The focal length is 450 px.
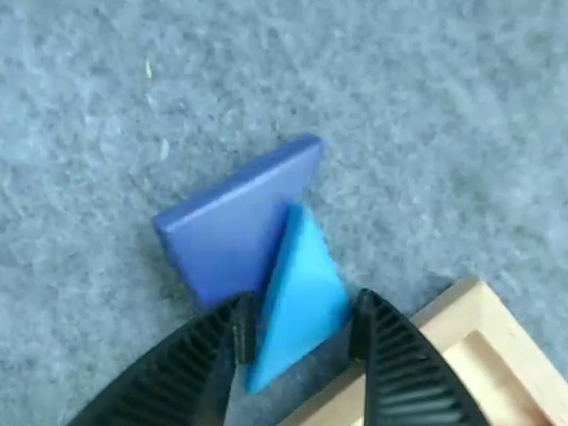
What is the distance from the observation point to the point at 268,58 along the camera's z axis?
117 mm

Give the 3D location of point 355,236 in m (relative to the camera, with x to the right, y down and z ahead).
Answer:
(0.020, 0.007, 0.122)

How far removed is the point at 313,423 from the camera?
0.389ft

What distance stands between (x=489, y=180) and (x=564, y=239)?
26 mm

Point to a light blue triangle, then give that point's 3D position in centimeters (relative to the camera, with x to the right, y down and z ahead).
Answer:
[294, 290], at (0.3, 1.9, 11.2)

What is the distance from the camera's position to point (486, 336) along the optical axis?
11.6 centimetres

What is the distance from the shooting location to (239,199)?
11.2 centimetres

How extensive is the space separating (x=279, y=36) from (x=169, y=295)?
0.07 m

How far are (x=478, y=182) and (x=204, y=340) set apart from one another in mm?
81

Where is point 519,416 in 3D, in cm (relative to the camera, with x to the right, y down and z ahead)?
(6.5, 5.6, 12.4)

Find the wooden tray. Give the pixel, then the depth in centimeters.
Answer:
(470, 298), 11.5 centimeters

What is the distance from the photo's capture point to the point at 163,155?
4.74 inches

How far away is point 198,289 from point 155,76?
0.186 feet

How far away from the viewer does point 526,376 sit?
0.12m

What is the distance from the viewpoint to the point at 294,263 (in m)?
0.11

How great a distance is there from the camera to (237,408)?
128 millimetres
